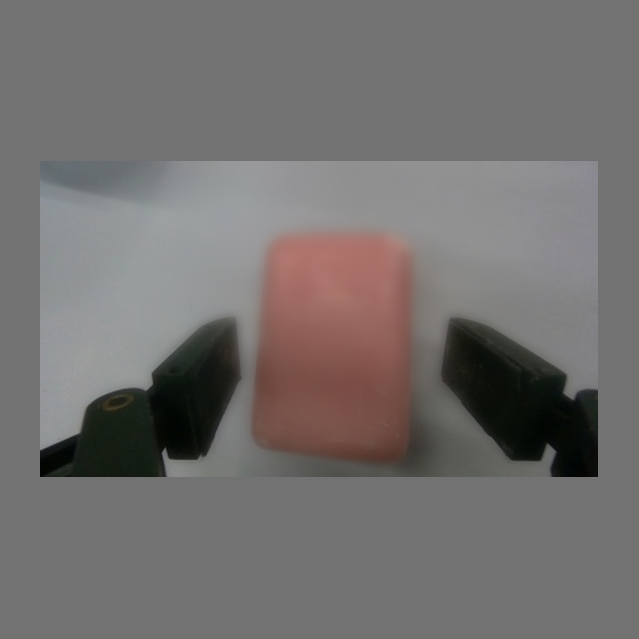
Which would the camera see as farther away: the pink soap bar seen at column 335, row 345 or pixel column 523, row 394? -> the pink soap bar seen at column 335, row 345
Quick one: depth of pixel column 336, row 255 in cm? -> 9.8 centimetres
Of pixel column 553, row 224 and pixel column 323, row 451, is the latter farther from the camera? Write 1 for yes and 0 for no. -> 0
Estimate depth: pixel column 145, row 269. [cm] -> 14.0 centimetres
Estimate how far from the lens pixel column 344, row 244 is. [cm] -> 9.8 centimetres
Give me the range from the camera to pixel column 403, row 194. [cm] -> 12.5 centimetres
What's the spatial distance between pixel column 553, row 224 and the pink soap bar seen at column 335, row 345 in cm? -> 10.1 centimetres
